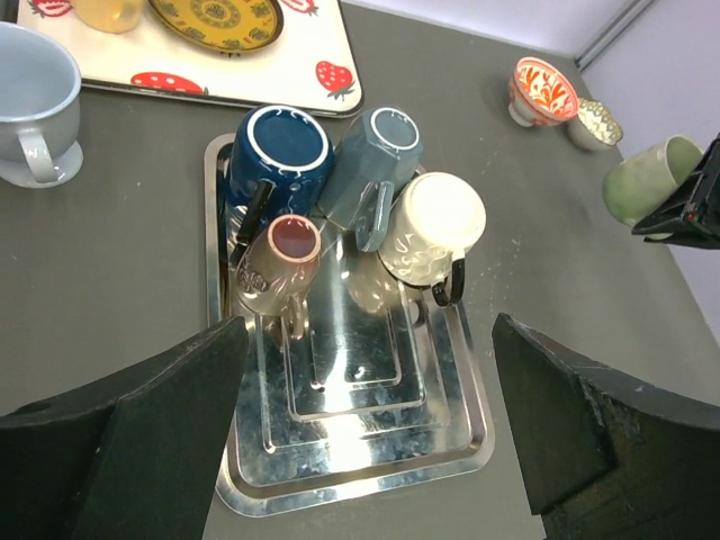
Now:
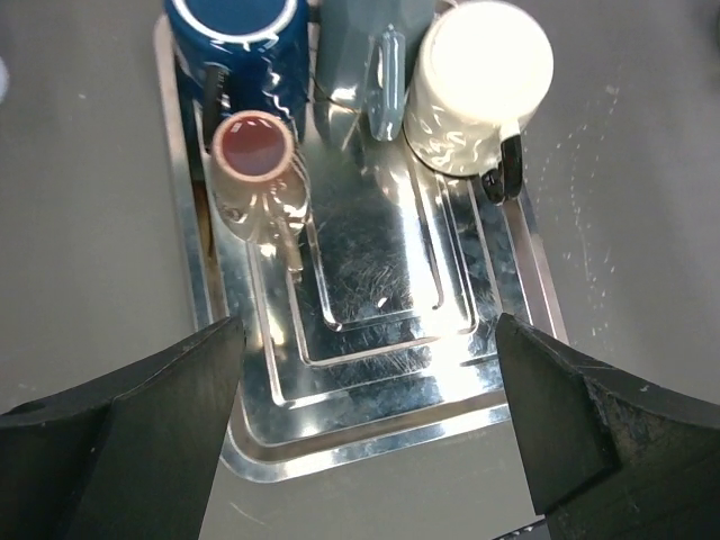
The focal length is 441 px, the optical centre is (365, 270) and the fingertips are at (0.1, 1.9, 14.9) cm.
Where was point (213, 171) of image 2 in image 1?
[257, 252]
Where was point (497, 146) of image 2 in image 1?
[446, 265]
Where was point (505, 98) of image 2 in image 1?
[456, 234]
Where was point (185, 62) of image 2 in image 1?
[230, 174]
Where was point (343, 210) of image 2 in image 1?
[329, 299]
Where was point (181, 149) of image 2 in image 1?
[215, 235]
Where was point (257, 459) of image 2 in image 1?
[246, 496]
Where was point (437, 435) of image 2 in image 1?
[394, 485]
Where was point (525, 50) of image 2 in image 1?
[469, 206]
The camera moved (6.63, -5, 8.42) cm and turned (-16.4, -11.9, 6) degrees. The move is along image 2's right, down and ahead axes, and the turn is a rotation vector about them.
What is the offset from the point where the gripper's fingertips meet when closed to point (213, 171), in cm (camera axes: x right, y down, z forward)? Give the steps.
Same point in image 1: (257, 252)
Lens distortion: small
With the camera's turn undone = (257, 252) rotated by (16.4, 11.9, -6) degrees = (340, 130)
Shift in x = 340 - 213 = 127 px
Pixels from centre = 340 - 365 = -25 px
Depth = (focal length * move right - pixels from centre * move ahead) / shift = (441 * 6.63 - (-25) * 8.42) / 127 = (2923.83 - (-210.5)) / 127 = 3134.33 / 127 = 24.7 cm
Right of the camera = (x - centre x) * depth / focal length = (213 - 365) * 24.7 / 441 = -8.5 cm
Down from the camera = (y - centre y) * depth / focal length = (171 - 270) * 24.7 / 441 = -5.5 cm
From the fingertips = (right, down, depth) - fingertips = (-8.5, -5.5, 24.7) - (0.1, 1.9, 14.9) = (-8.6, -7.4, 9.8) cm
Between the fingers? no
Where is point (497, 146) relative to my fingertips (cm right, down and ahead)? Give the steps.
Same point in image 1: (446, 265)
Lens distortion: small
With the camera's turn undone = (446, 265) rotated by (16.4, 11.9, -6) degrees = (545, 115)
Shift in x = 545 - 497 = 48 px
Pixels from centre = 545 - 365 = 180 px
Depth = (focal length * move right - pixels from centre * move ahead) / shift = (441 * 6.63 - 180 * 8.42) / 48 = (2923.83 - 1515.6) / 48 = 1408.23 / 48 = 29.3 cm
Right of the camera = (x - centre x) * depth / focal length = (497 - 365) * 29.3 / 441 = 8.8 cm
Down from the camera = (y - centre y) * depth / focal length = (146 - 270) * 29.3 / 441 = -8.2 cm
From the fingertips = (right, down, depth) - fingertips = (8.8, -8.2, 29.3) - (0.1, 1.9, 14.9) = (8.7, -10.1, 14.4) cm
Between the fingers? no
